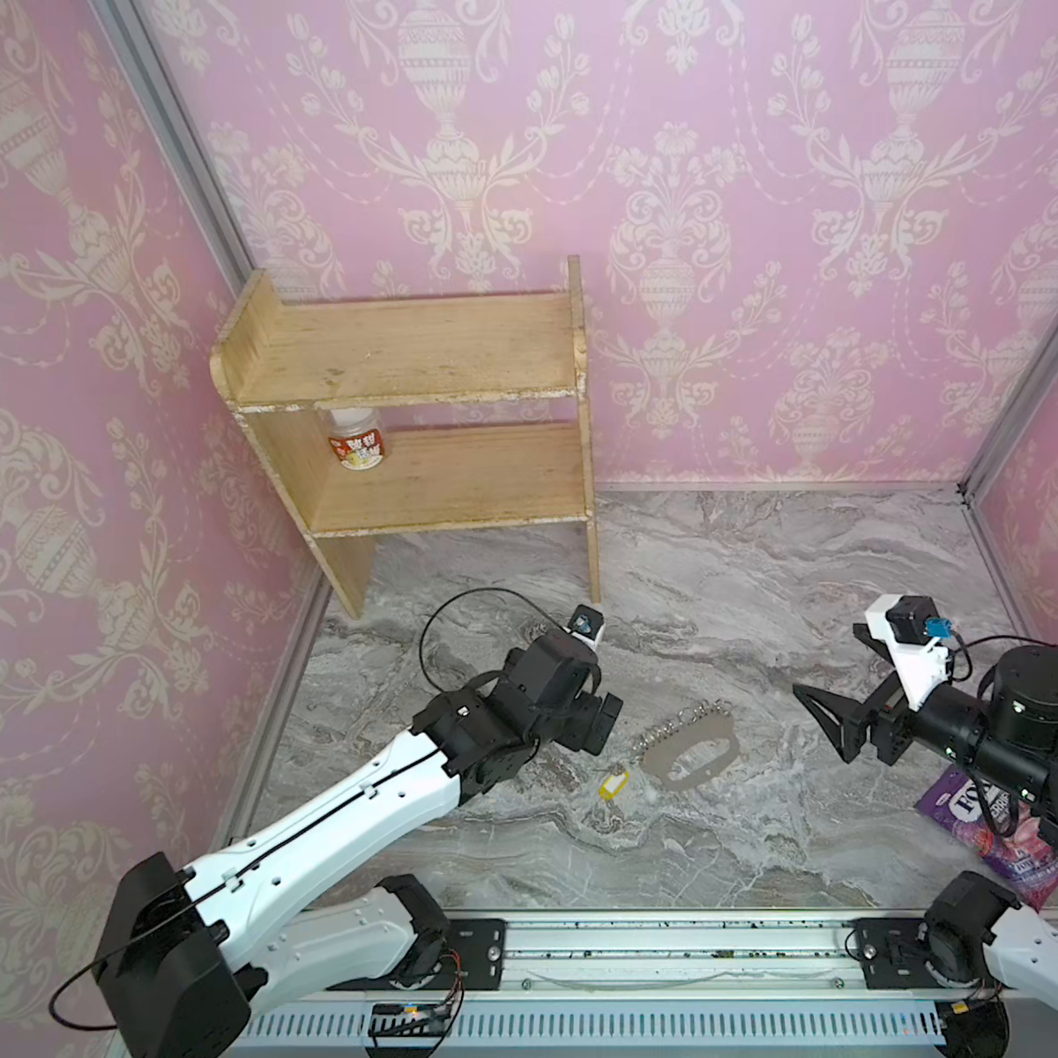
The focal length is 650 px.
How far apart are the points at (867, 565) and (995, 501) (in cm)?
31.6
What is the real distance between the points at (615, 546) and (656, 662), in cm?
24.4
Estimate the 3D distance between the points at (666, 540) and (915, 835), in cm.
58.1
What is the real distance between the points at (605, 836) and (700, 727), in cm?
19.6
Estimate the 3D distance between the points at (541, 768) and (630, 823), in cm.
14.1
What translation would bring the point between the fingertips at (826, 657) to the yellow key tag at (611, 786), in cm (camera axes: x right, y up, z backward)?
-21.5, -21.0, -23.2
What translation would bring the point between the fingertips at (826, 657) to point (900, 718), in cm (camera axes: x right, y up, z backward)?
3.2, -3.5, 9.6
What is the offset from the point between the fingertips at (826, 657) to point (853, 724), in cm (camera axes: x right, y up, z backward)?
-0.9, -3.9, 10.2
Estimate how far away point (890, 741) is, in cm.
54.7
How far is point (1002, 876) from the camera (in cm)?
79.3
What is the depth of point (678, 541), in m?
1.154
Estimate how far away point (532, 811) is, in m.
0.855
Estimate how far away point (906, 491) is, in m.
1.235
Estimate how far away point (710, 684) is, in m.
0.972
